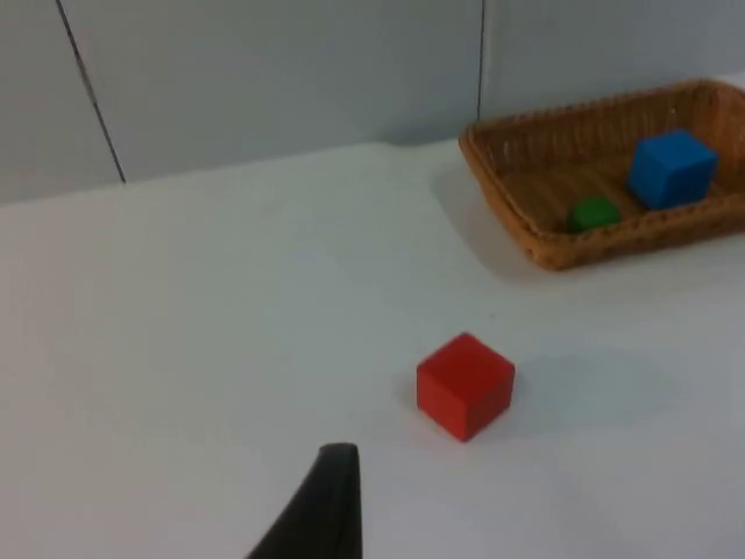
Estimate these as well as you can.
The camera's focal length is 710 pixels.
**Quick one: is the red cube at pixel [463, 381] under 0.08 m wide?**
yes

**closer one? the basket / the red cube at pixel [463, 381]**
the red cube

